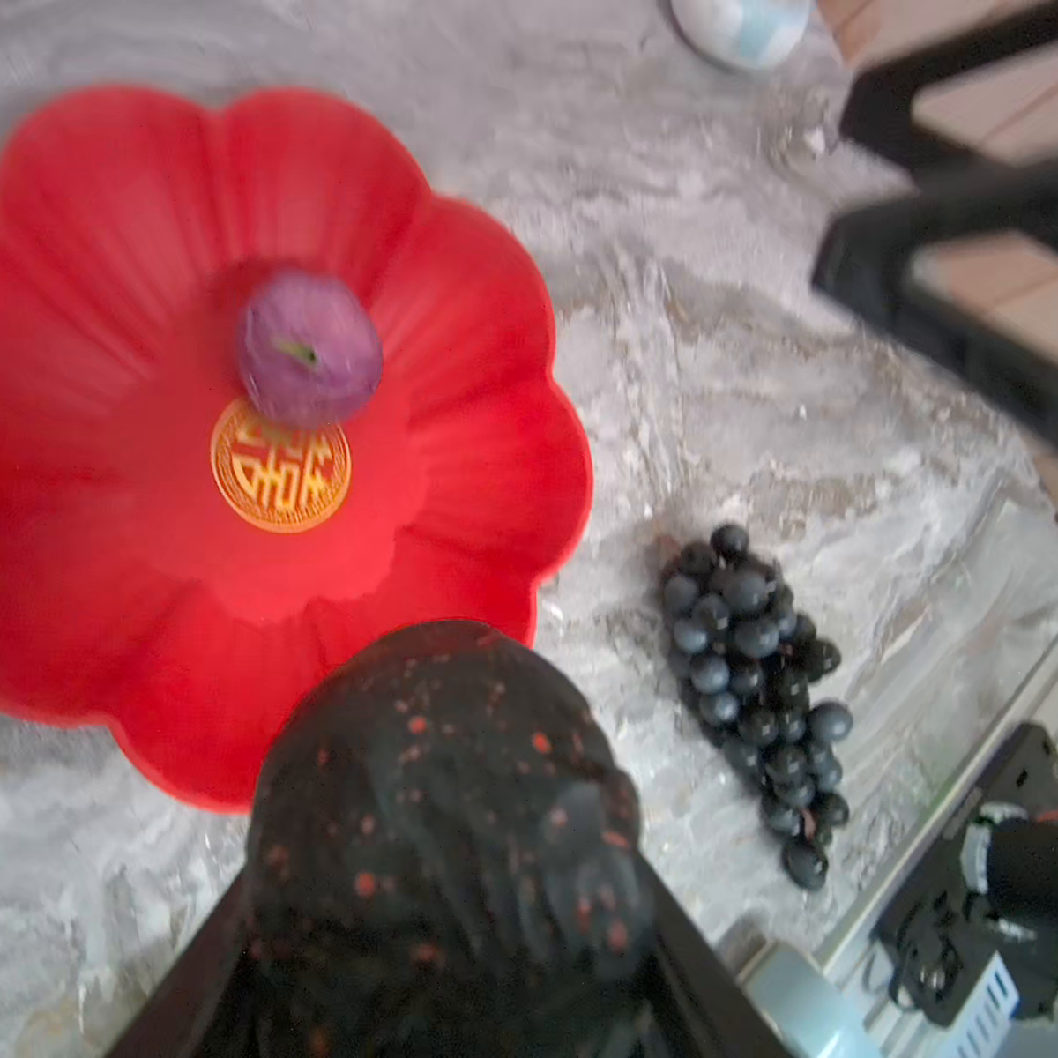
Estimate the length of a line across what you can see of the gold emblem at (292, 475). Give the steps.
Physical size ≈ 5.9 cm
Edges: (212, 452), (348, 492)
Apparent size = sqrt((348 - 212)^2 + (492 - 452)^2) = 142 px
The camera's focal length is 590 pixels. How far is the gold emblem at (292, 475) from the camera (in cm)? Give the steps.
Distance = focal length * physical size / apparent size = 590 * 5.9 / 142 = 24.5 cm
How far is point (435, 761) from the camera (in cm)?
6.7
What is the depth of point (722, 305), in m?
0.36
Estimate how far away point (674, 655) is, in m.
0.31
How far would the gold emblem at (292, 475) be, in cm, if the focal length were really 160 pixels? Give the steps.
Distance = focal length * physical size / apparent size = 160 * 5.9 / 142 = 6.6 cm
